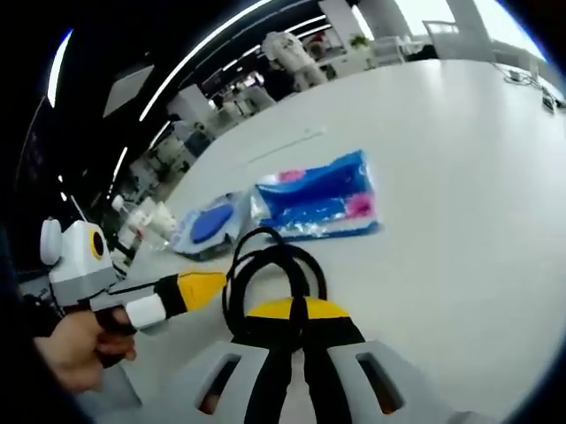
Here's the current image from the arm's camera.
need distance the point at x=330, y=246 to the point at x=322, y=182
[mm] approximately 62 mm
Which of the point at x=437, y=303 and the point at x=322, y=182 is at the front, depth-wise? the point at x=437, y=303
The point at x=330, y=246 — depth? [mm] approximately 162 mm
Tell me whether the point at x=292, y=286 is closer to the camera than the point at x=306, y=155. yep
